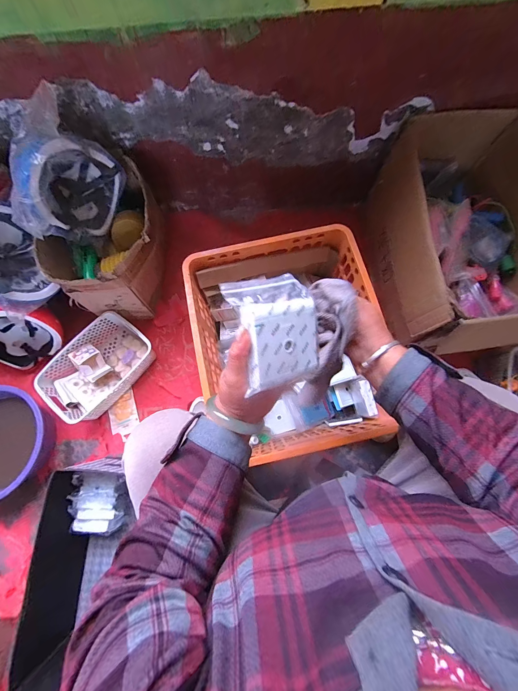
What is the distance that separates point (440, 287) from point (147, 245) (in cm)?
68.7

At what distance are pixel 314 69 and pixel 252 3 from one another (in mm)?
169

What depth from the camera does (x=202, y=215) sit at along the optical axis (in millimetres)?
952

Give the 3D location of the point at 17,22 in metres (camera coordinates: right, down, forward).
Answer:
(-0.441, -0.588, 0.513)

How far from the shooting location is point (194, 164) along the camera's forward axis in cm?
82.3

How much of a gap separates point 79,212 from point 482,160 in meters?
1.124

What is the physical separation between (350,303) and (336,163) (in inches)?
27.75

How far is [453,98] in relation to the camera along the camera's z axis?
68.8 centimetres

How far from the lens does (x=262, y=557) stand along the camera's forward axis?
249 millimetres

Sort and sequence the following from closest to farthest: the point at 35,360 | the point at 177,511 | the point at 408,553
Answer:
the point at 408,553, the point at 177,511, the point at 35,360

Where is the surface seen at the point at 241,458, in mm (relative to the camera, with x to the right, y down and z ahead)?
(-20, 131, 327)

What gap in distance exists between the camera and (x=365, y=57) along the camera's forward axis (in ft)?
1.977

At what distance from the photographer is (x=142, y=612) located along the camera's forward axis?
9.25 inches

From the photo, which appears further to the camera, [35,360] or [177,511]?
[35,360]

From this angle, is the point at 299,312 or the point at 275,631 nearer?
the point at 275,631

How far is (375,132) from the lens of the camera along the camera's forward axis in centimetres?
76.8

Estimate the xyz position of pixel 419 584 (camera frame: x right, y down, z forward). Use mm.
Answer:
(112, 166, 197)

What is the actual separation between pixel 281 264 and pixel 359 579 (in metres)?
0.659

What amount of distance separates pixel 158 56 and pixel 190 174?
11.37 inches

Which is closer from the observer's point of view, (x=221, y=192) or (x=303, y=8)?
(x=303, y=8)

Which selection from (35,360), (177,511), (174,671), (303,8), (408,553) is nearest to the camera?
(174,671)

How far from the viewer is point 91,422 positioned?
0.818 meters

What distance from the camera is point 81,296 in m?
0.756
